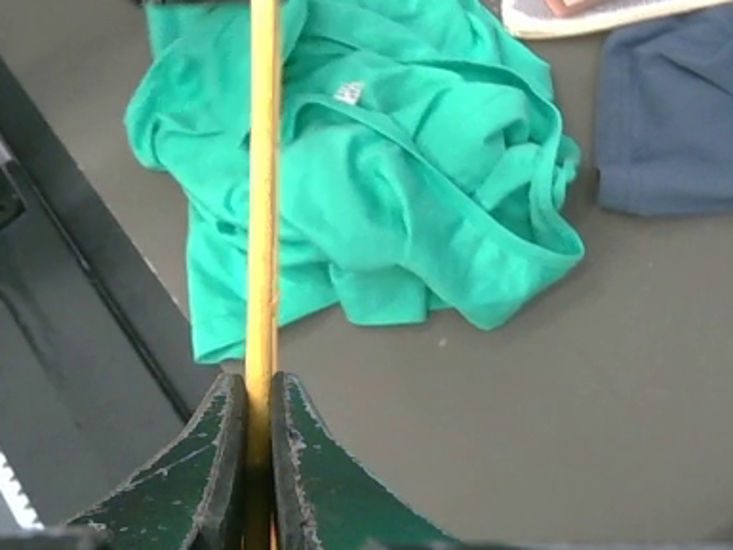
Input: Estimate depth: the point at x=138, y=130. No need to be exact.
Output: Somewhere near 51 cm.
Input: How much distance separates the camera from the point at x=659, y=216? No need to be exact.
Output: About 48 cm from the camera.
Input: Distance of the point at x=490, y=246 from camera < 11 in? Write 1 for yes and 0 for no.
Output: 0
